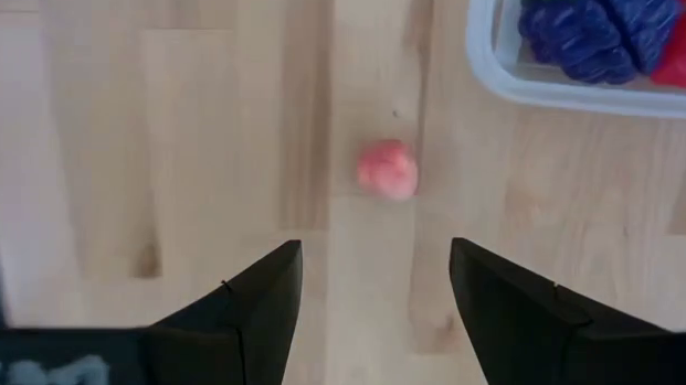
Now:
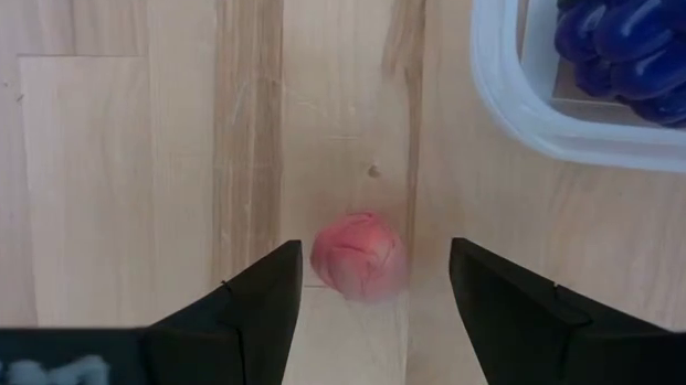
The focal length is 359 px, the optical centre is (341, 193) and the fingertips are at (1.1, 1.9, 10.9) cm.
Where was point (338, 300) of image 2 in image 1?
[373, 201]
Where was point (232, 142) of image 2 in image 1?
[296, 94]
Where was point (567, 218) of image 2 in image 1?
[523, 145]
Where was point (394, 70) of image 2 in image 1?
[411, 42]
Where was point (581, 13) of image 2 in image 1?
[533, 10]
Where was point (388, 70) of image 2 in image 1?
[406, 43]
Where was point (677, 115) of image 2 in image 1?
[590, 75]
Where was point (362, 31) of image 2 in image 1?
[389, 17]
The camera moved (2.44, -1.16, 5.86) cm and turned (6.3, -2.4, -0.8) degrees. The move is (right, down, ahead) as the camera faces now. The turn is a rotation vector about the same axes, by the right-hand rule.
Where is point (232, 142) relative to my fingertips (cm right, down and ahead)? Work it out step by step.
Same point in image 1: (296, 94)
Lens distortion: small
Without the rotation = (296, 94) rotated by (-6.3, 2.4, 0.8) degrees = (313, 135)
Parallax in x = 313 − 232 = 81 px
Pixels from centre = 313 − 341 = -28 px
Depth = (focal length × move right − pixels from centre × move ahead) ÷ parallax = (359 × 2.44 − (-28) × 5.86) ÷ 81 = (875.96 − (-164.08)) ÷ 81 = 1040.04 ÷ 81 = 12.8 cm
Right of the camera = (x − centre x) × depth ÷ focal length = (232 − 341) × 12.8 ÷ 359 = -3.9 cm
Down from the camera = (y − centre y) × depth ÷ focal length = (142 − 193) × 12.8 ÷ 359 = -1.8 cm
From the fingertips = (right, down, depth) − fingertips = (-3.9, -1.8, 12.8) − (1.1, 1.9, 10.9) = (-5.0, -3.7, 1.9) cm
Would closing now pinch that exact spot? no
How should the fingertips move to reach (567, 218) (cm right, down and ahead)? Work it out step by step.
Same point in image 1: (523, 145)
Lens distortion: small
Without the rotation = (523, 145) rotated by (-6.3, 2.4, 0.8) degrees = (541, 187)
Parallax in y = 187 − 218 = -31 px
Pixels from centre = 187 − 193 = -6 px
Depth = (focal length × move down − pixels from centre × move ahead) ÷ parallax = (359 × (-1.16) − (-6) × 5.86) ÷ (-31) = (-416.44 − (-35.16)) ÷ (-31) = -381.28 ÷ (-31) = 12.3 cm
Right of the camera = (x − centre x) × depth ÷ focal length = (567 − 341) × 12.3 ÷ 359 = 7.7 cm
Down from the camera = (y − centre y) × depth ÷ focal length = (218 − 193) × 12.3 ÷ 359 = 0.9 cm
From the fingertips = (right, down, depth) − fingertips = (7.7, 0.9, 12.3) − (1.1, 1.9, 10.9) = (6.6, -1.0, 1.4) cm
Would closing now pinch that exact spot? no
